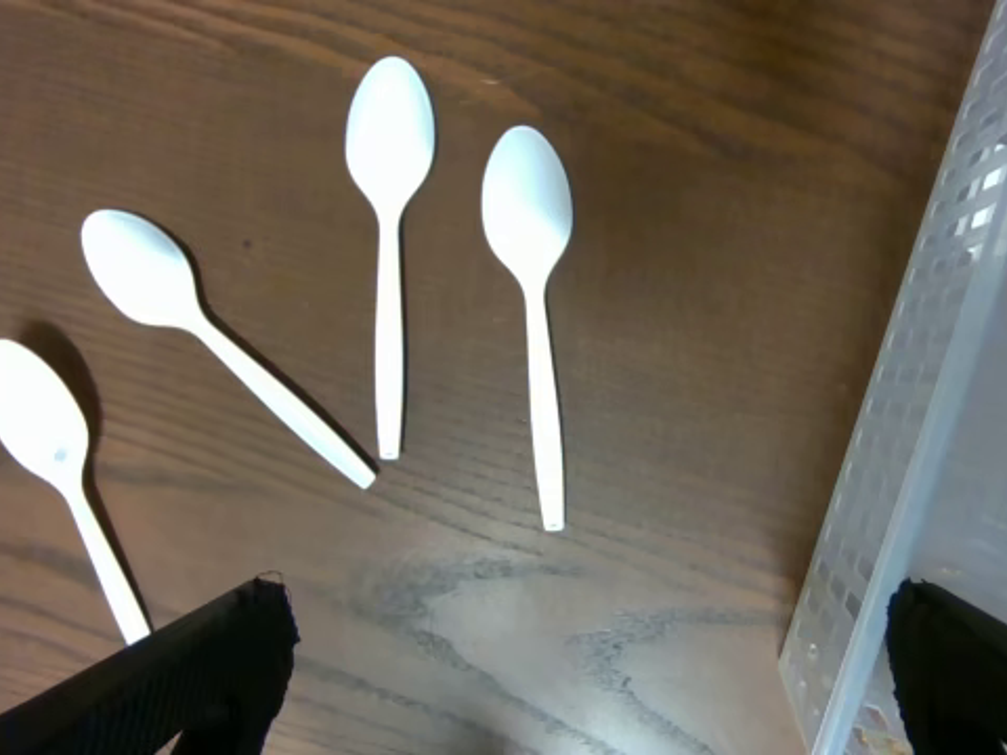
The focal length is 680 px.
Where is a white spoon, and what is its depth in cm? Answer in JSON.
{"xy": [389, 137], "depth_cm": 28.2}
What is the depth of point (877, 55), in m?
0.277
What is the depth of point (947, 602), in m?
0.083
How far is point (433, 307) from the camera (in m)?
0.287
